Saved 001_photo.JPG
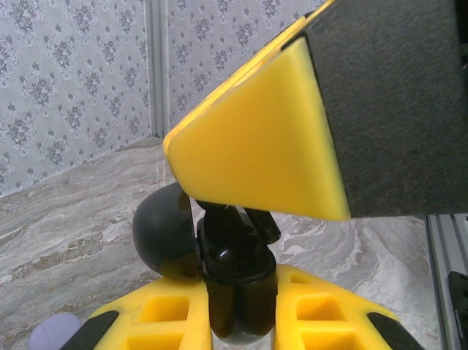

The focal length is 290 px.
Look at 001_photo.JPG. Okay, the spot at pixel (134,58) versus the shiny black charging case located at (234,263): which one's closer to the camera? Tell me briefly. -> Looks like the shiny black charging case located at (234,263).
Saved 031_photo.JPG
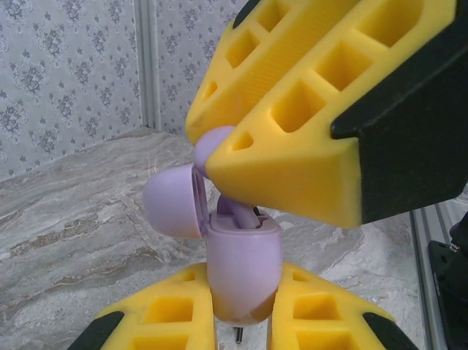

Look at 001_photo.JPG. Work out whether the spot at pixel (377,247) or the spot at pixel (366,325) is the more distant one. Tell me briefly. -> It would be the spot at pixel (377,247).
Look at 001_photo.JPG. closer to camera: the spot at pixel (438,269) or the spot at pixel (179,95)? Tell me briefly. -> The spot at pixel (438,269) is nearer.
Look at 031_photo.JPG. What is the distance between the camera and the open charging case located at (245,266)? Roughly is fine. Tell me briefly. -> Its depth is about 7cm.
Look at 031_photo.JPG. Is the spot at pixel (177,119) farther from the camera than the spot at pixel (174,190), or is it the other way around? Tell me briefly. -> The spot at pixel (177,119), it's more distant.
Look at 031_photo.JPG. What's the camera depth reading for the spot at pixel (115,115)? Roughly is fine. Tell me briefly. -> That's 77cm.
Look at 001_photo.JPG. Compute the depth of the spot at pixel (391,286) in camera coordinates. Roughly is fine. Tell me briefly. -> I'd estimate 41cm.
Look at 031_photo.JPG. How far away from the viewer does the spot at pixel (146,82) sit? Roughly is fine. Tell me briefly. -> The depth is 82cm.
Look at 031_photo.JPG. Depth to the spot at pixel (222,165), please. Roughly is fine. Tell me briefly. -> About 7cm.
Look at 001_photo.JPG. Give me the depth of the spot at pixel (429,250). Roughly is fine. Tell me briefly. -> Depth: 50cm.
